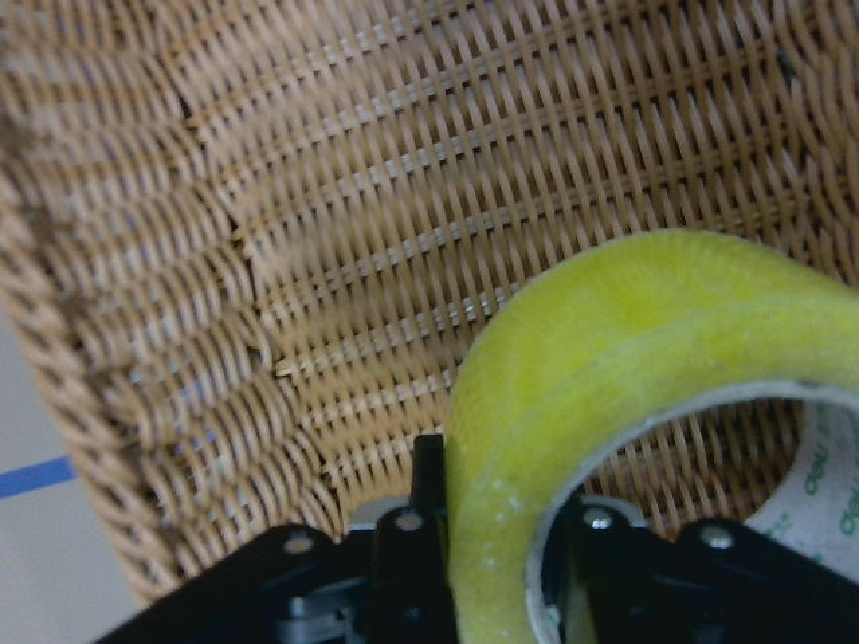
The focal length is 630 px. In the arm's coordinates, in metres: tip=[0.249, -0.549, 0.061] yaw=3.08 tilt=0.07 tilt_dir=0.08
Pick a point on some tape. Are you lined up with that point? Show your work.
Tape: pixel (658, 328)
Going straight down, the gripper lands at: (485, 472)
Offset right in the picture ≈ 0.029 m
Offset up in the picture ≈ 0.049 m
Picture right, in the arm's axes = (cos(yaw), sin(yaw)) = (cos(3.08), sin(3.08)) = (-0.998, 0.062)
Picture up, in the arm's axes = (-sin(yaw), cos(yaw)) = (-0.062, -0.998)
Move = offset right * picture right + offset up * picture up = 0.029 * (-0.998, 0.062) + 0.049 * (-0.062, -0.998) = (-0.032, -0.047) m
New position = tip + move = (0.249, -0.549) + (-0.032, -0.047) = (0.217, -0.596) m
Length of the move = sqrt((-0.032)^2 + (-0.047)^2) = 0.057 m
Lined up (within 0.02 m)? 0.057 >= 0.02, so no
